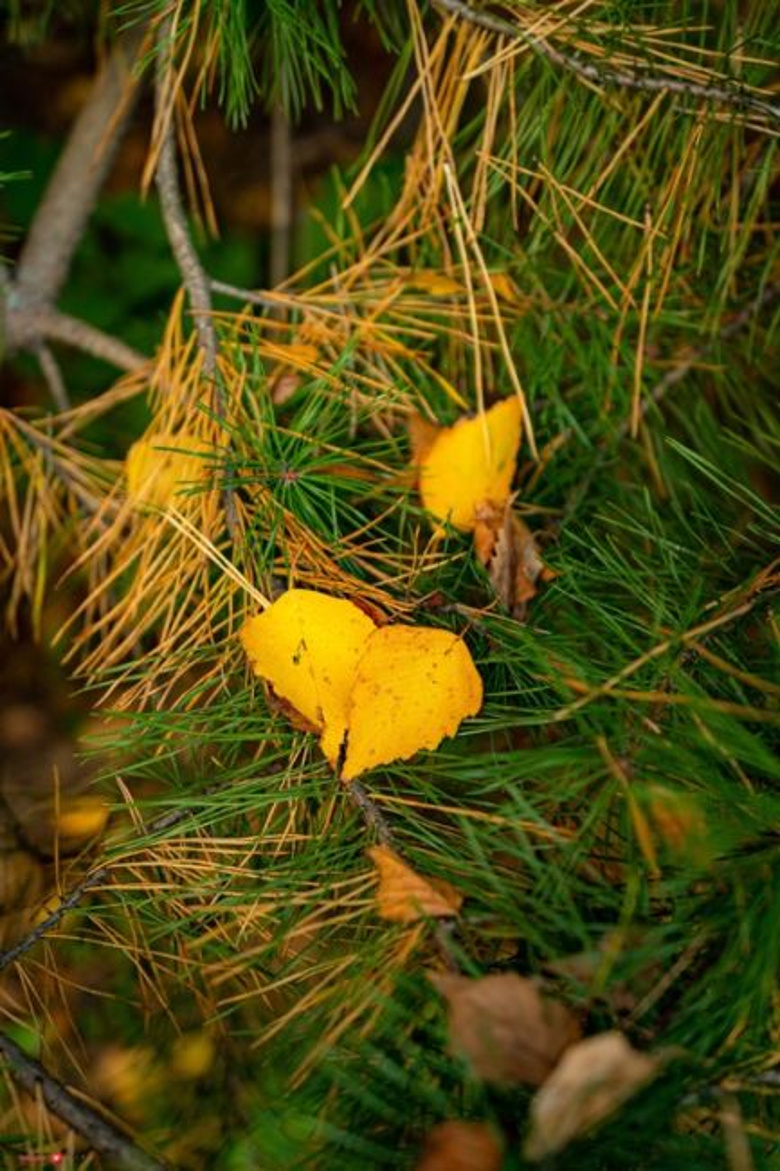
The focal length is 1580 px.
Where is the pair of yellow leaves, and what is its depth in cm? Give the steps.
Location: (362, 678)
Edges: (244, 629), (474, 714)
Size in pixels = sqrt((474 - 244)^2 + (714 - 629)^2) = 245 px
Real size ≈ 7.3 cm
Depth = focal length * real size / size in pixels = 1580 * 7.3 / 245 = 47.1 cm
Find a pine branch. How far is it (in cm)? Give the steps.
Location: (184, 240)
Edges: (163, 24), (235, 532)
Size in pixels = sqrt((235 - 163)^2 + (532 - 24)^2) = 513 px
Real size ≈ 18.3 cm
Depth = focal length * real size / size in pixels = 1580 * 18.3 / 513 = 56.4 cm
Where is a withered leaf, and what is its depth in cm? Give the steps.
Location: (507, 1027)
Edges: (431, 977), (561, 1054)
Size in pixels = sqrt((561 - 431)^2 + (1054 - 977)^2) = 151 px
Real size ≈ 3.9 cm
Depth = focal length * real size / size in pixels = 1580 * 3.9 / 151 = 40.8 cm
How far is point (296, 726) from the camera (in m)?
0.488
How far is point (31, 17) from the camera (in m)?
0.751
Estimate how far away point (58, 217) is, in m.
0.701
